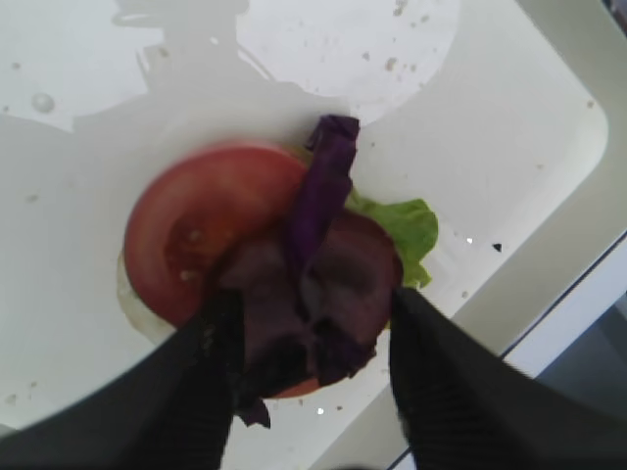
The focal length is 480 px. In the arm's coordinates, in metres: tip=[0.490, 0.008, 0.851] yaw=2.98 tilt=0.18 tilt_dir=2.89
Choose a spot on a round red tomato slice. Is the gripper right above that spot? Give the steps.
Round red tomato slice: at (227, 193)
Going straight down, the gripper lands at: (308, 291)
Offset right in the picture: about -0.020 m
Offset up in the picture: about 0.027 m
Picture right, in the arm's axes = (cos(yaw), sin(yaw)) = (cos(2.98), sin(2.98)) = (-0.987, 0.161)
Picture up, in the arm's axes = (-sin(yaw), cos(yaw)) = (-0.161, -0.987)
Move = offset right * picture right + offset up * picture up = -0.020 * (-0.987, 0.161) + 0.027 * (-0.161, -0.987) = (0.015, -0.030) m
New position = tip + move = (0.490, 0.008) + (0.015, -0.030) = (0.505, -0.022) m
Distance to move = sqrt(0.015^2 + (-0.030)^2) = 0.034 m
Lined up (within 0.02 m)? 0.034 >= 0.02, so no
